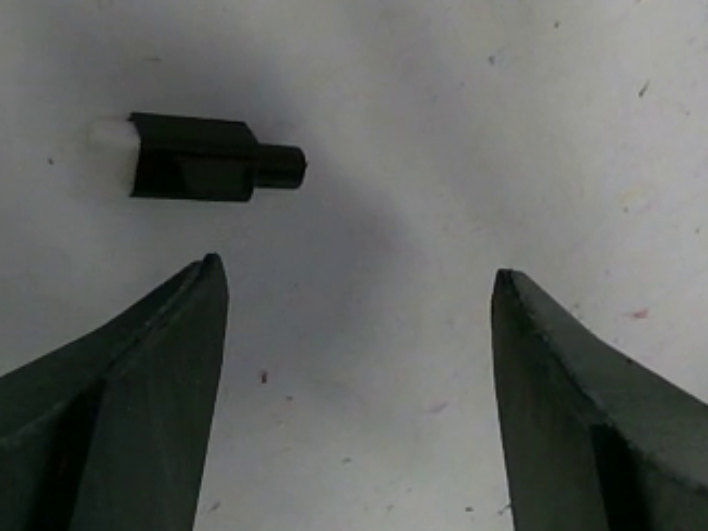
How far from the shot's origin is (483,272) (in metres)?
0.219

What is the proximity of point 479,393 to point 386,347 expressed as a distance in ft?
0.132

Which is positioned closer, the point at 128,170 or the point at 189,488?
the point at 189,488

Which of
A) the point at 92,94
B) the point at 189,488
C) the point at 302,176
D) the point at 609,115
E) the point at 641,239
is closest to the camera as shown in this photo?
the point at 189,488

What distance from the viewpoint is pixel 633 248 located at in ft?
0.775

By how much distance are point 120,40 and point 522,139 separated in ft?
0.314

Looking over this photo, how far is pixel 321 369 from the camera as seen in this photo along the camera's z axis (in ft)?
0.706

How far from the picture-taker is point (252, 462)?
225 millimetres

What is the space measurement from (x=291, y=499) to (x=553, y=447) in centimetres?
15.5

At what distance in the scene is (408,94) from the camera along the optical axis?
0.587 ft

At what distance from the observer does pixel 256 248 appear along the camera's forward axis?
0.187 meters

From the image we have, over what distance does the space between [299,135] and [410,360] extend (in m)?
0.078

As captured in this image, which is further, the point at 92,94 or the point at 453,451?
the point at 453,451

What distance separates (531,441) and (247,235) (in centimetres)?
9.2

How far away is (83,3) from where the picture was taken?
0.472ft

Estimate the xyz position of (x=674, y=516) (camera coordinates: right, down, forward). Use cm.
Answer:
(2.1, 1.6, 5.6)

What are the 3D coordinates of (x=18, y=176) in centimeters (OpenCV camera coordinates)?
(-6.2, -1.7, 15.8)

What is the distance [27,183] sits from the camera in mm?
159

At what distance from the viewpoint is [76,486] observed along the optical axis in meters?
0.085

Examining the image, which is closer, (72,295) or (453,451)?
(72,295)

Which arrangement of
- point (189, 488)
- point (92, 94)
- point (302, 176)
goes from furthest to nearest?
1. point (302, 176)
2. point (92, 94)
3. point (189, 488)

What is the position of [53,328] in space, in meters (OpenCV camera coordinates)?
(-0.062, 0.013, 0.179)

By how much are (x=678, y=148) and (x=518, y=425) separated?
130mm
